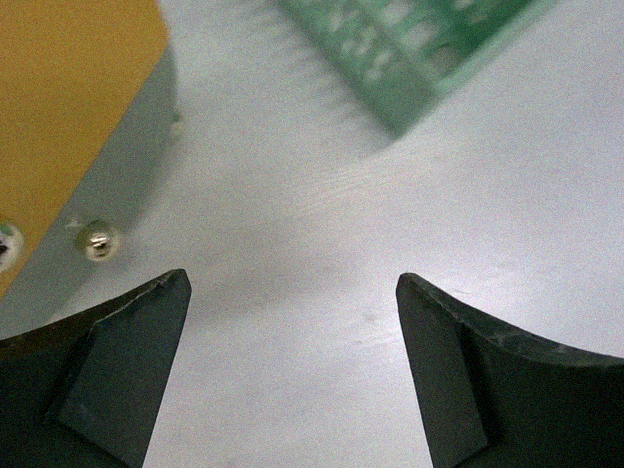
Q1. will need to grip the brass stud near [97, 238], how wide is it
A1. Approximately 2.3cm.

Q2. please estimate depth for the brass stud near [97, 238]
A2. Approximately 21.7cm.

